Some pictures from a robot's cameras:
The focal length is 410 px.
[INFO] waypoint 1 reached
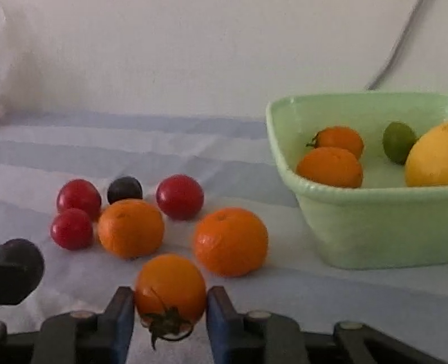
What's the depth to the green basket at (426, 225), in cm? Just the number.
17.7
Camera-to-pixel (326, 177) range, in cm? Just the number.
23.4
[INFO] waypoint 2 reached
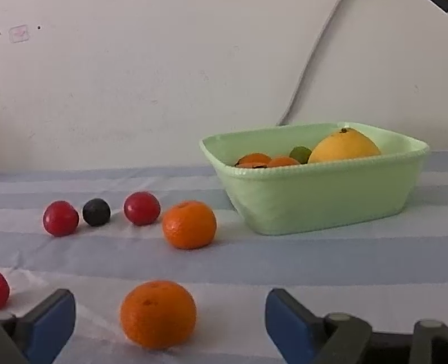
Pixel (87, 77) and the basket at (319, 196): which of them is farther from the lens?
pixel (87, 77)
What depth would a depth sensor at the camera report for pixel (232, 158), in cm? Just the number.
42.0
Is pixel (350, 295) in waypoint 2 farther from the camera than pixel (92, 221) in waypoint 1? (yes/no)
No
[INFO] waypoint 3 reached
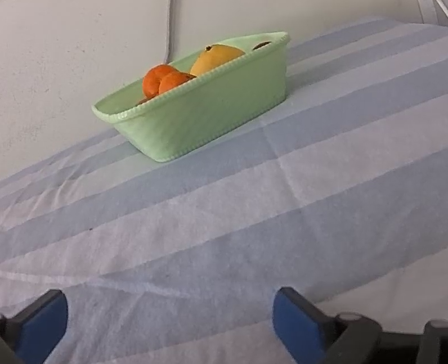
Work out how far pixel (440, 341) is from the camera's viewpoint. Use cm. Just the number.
8.0
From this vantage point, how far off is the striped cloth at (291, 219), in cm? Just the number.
20.7
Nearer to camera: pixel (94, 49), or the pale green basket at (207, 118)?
pale green basket at (207, 118)
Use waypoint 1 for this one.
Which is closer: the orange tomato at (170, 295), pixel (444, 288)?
orange tomato at (170, 295)
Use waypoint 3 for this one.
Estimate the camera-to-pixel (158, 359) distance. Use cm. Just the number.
15.8
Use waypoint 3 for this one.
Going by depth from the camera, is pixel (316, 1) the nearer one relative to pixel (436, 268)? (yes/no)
No
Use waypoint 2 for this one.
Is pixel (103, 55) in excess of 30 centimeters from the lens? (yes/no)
Yes
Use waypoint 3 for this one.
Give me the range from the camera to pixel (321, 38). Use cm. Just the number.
51.0
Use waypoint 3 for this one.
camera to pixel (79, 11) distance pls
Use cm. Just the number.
50.1
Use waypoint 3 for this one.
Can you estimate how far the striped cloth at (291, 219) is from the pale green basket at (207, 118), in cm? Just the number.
14.4
